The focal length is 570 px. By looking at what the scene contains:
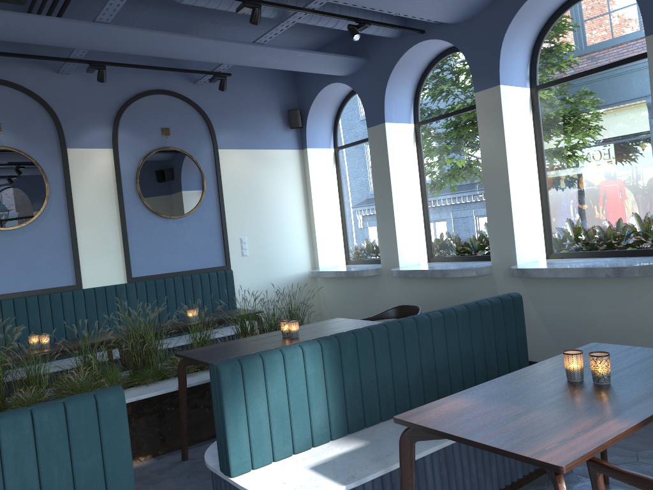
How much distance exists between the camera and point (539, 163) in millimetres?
5525

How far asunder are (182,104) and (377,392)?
508 cm

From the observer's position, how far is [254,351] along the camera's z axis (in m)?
3.71

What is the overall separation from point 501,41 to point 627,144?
144cm

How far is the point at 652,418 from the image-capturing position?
189 cm

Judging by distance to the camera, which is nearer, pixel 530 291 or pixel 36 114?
pixel 530 291

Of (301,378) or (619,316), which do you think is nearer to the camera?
(301,378)

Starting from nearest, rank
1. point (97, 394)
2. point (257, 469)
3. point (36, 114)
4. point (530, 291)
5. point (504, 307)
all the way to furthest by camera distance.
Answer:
point (97, 394)
point (257, 469)
point (504, 307)
point (530, 291)
point (36, 114)

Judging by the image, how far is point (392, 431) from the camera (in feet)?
9.30

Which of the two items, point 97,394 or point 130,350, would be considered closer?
point 97,394

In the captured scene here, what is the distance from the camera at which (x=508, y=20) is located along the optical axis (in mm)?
5110

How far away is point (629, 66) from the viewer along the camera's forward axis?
479 cm

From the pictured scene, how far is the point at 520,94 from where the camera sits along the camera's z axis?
5.42m

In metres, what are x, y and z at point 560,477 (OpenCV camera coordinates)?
(0.67, 0.67, 1.62)

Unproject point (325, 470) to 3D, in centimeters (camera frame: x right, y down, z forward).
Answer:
(0, 98, 245)

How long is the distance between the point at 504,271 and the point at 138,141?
4307 mm

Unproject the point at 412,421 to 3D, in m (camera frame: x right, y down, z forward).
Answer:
(0.32, 0.64, 2.07)

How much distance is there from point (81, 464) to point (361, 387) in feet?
4.47

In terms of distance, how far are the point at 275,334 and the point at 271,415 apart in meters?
1.71

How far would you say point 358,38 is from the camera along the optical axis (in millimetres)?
5387

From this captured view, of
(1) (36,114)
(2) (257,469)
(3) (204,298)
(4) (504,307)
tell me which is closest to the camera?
(2) (257,469)

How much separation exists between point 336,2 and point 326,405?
3.65 m

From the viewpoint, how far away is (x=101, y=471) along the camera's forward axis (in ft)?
7.04
